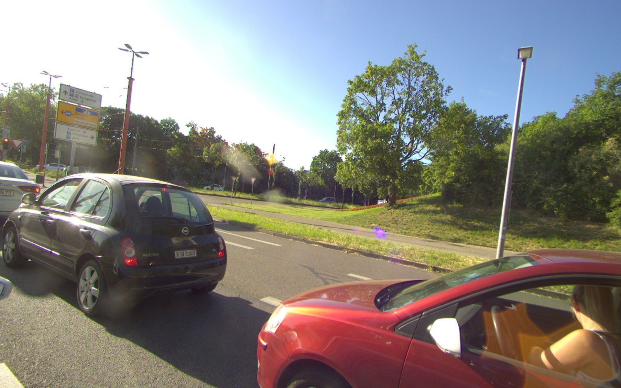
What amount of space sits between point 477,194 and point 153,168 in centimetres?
6620

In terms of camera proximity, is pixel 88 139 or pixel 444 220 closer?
pixel 444 220

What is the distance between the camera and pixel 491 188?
19142 mm

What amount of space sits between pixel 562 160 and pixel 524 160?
3093 millimetres

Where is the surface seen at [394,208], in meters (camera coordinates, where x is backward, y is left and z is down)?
(-24.06, -6.22, 0.38)

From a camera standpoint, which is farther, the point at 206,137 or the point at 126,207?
the point at 206,137

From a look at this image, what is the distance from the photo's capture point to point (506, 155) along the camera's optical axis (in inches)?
779

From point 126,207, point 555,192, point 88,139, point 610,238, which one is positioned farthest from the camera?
point 88,139

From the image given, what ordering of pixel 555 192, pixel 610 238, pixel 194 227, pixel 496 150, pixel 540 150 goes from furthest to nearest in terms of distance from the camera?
pixel 496 150, pixel 540 150, pixel 555 192, pixel 610 238, pixel 194 227

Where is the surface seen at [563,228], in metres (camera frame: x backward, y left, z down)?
(-15.87, -12.51, 1.25)

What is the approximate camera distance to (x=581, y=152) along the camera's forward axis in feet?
61.1

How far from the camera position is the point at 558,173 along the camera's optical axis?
1809cm

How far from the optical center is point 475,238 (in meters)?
16.0

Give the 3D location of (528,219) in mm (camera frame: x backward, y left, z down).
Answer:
(-17389, -11769, 893)

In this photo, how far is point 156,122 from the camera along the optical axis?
7195cm

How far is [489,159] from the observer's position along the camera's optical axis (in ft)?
65.0

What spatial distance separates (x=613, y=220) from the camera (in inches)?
590

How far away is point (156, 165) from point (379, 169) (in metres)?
61.3

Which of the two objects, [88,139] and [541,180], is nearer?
[541,180]

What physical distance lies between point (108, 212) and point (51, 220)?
3.87ft

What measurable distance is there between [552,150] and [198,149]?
231ft

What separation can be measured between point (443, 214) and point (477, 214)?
1.88 meters

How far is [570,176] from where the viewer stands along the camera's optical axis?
17.9 m
